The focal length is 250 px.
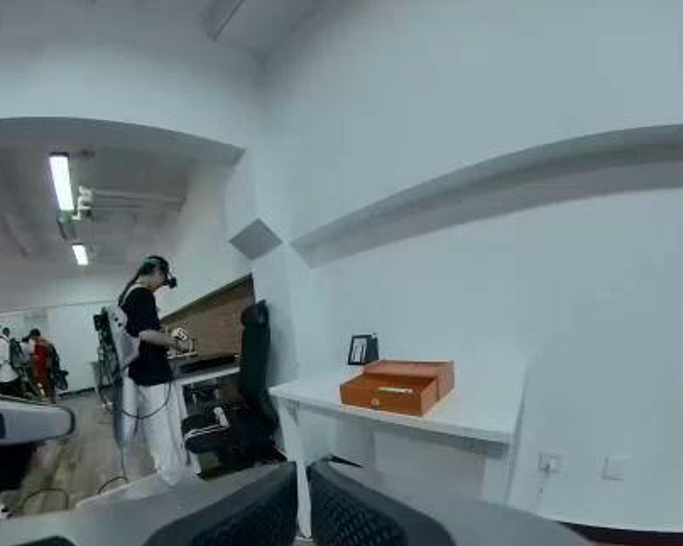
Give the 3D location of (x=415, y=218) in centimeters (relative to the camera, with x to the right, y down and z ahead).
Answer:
(40.0, -29.9, 142.6)

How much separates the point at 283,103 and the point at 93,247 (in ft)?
16.846

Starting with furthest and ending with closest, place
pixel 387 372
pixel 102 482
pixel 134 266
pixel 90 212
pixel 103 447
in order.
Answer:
1. pixel 134 266
2. pixel 90 212
3. pixel 103 447
4. pixel 102 482
5. pixel 387 372

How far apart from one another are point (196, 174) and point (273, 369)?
295.2 cm

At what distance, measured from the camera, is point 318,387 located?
98.0 centimetres

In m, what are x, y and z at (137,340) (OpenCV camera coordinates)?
(-1.433, 0.418, 1.418)

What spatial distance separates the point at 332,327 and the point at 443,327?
0.744 metres

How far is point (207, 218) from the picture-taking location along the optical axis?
2.912 metres

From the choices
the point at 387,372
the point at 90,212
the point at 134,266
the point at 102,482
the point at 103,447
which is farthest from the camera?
the point at 134,266

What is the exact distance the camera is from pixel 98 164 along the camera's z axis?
2.363 metres

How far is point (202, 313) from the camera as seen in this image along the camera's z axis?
326.0cm

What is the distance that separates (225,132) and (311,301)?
1415 millimetres

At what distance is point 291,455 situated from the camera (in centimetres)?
98.0

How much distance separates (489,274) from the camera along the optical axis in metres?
1.164

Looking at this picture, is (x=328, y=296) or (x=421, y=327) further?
(x=328, y=296)

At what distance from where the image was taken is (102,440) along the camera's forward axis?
175.0 cm

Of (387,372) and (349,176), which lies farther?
(349,176)

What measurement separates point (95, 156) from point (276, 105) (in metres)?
2.283

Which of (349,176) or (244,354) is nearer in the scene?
(349,176)

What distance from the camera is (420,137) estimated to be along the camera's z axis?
1238mm

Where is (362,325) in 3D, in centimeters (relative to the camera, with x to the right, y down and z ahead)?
(13.5, 31.9, 156.4)

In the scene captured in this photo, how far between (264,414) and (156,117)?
84.13 inches

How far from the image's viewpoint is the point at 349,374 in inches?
45.67
